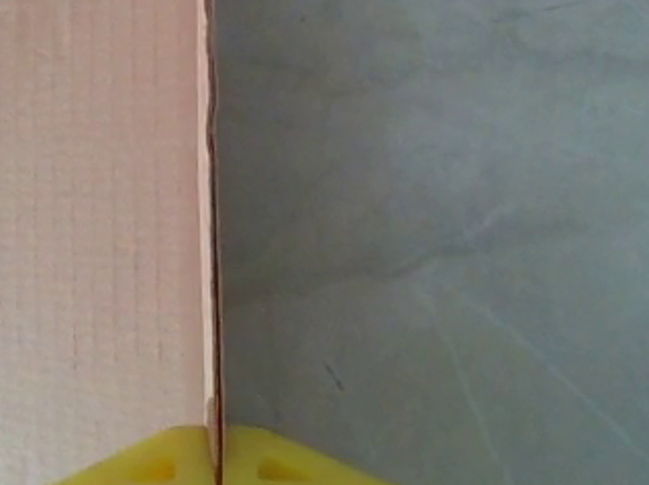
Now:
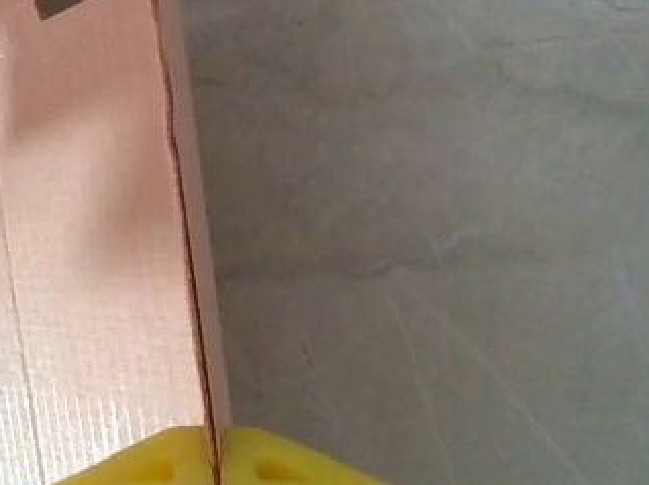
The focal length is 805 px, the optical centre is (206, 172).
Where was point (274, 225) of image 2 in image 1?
[286, 232]
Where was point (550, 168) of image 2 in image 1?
[579, 133]
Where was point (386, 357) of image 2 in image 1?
[425, 365]
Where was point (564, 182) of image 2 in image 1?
[596, 145]
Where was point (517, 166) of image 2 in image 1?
[545, 135]
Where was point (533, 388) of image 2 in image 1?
[593, 374]
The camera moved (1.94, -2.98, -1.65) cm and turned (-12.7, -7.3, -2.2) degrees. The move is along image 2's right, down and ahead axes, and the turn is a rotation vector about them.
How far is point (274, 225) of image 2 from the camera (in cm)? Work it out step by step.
Match in image 1: (286, 232)
Lens distortion: small
With the camera's turn undone = (286, 232) rotated by (12.7, 7.3, 2.2) degrees = (394, 57)
Disparity in y = 57 − 225 = -168 px
Pixels from centre = 57 − 172 = -115 px
Depth = (focal length × move down − pixels from centre × move ahead) ÷ disparity = (805 × (-2.98) − (-115) × (-1.65)) ÷ (-168) = (-2398.9 − 189.75) ÷ (-168) = -2588.65 ÷ (-168) = 15.4 cm
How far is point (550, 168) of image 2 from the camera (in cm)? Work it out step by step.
Match in image 1: (579, 133)
Lens distortion: small
With the camera's turn undone = (579, 133) rotated by (12.7, 7.3, 2.2) degrees = (734, -42)
Disparity in y = -42 − 168 = -210 px
Pixels from centre = -42 − 172 = -214 px
Depth = (focal length × move down − pixels from centre × move ahead) ÷ disparity = (805 × (-2.98) − (-214) × (-1.65)) ÷ (-210) = (-2398.9 − 353.1) ÷ (-210) = -2752 ÷ (-210) = 13.1 cm
